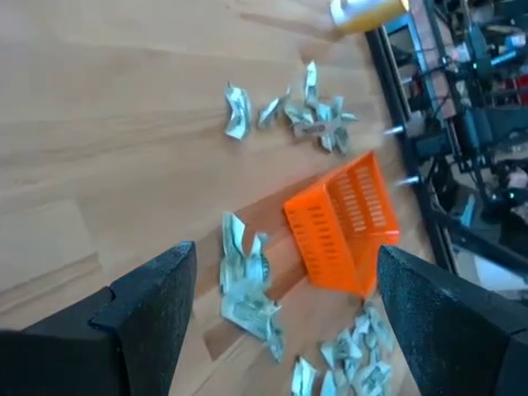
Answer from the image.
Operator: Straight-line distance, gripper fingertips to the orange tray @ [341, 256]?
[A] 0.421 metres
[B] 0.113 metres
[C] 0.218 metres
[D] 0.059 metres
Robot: C
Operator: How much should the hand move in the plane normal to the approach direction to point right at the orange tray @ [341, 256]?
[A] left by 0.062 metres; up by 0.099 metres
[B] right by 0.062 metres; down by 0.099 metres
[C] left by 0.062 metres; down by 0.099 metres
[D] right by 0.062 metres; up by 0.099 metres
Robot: B
